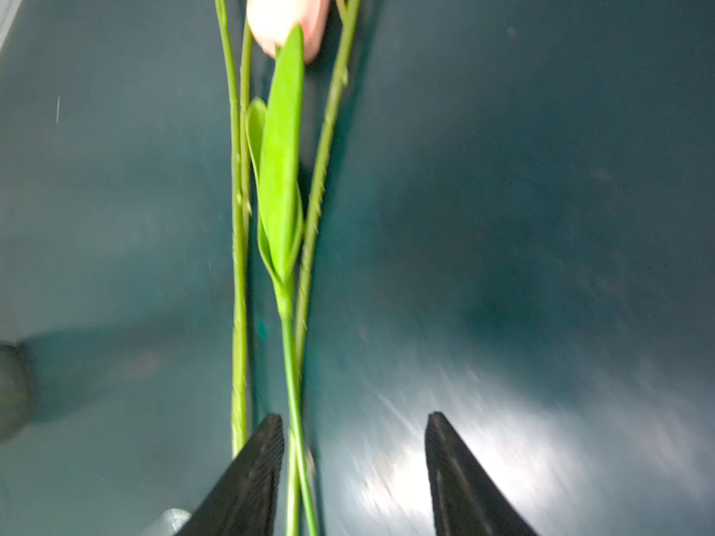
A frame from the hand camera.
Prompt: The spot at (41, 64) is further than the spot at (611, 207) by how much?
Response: Approx. 17.6 centimeters.

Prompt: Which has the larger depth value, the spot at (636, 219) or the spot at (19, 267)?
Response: The spot at (19, 267).

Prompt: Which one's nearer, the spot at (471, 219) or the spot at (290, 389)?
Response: The spot at (471, 219).

